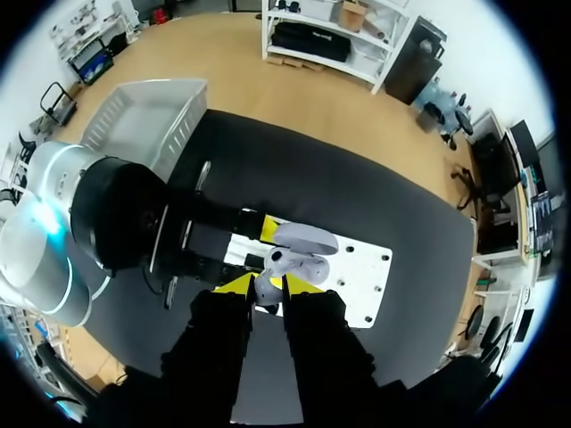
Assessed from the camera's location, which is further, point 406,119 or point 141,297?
point 406,119

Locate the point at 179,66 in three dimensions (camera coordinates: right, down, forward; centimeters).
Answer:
(-102.8, -153.5, 142.2)

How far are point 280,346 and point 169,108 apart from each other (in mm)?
590

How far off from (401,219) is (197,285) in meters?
0.42

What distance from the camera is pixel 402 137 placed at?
1314 millimetres

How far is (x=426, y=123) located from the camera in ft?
4.17

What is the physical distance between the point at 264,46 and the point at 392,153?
1.52 metres

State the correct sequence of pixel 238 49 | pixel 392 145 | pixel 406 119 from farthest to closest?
pixel 238 49 → pixel 406 119 → pixel 392 145

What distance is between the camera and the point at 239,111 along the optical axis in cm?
128.3

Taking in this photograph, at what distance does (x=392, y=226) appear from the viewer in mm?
330

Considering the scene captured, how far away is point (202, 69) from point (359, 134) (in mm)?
1605

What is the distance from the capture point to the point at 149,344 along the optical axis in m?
0.24

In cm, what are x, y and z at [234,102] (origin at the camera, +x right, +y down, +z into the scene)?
(-31.9, -82.8, 130.5)

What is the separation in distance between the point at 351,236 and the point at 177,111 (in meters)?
0.48

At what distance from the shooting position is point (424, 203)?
34.8cm

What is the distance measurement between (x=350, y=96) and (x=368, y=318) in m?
1.72

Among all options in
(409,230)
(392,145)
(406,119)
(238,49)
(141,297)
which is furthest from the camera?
(238,49)

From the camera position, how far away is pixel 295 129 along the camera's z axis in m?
1.26

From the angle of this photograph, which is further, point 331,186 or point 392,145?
point 392,145

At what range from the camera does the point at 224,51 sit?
149.8 cm

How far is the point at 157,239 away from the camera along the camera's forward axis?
128 mm

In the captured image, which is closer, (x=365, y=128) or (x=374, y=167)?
(x=374, y=167)

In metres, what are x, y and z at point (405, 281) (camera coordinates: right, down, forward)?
(0.272, 0.153, 0.302)
